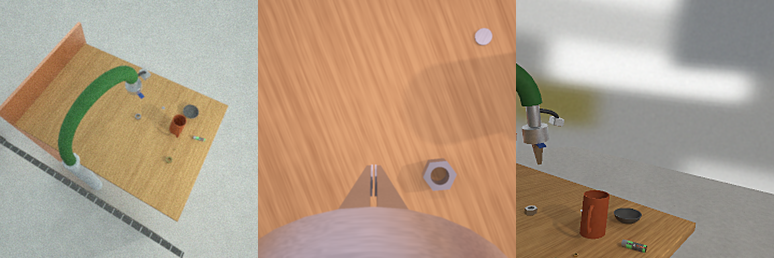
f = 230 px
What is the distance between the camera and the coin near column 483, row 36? 261 mm
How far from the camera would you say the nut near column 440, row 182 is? 266 mm
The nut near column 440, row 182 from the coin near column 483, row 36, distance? 171 mm
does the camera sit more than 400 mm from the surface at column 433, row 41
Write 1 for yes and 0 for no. 0
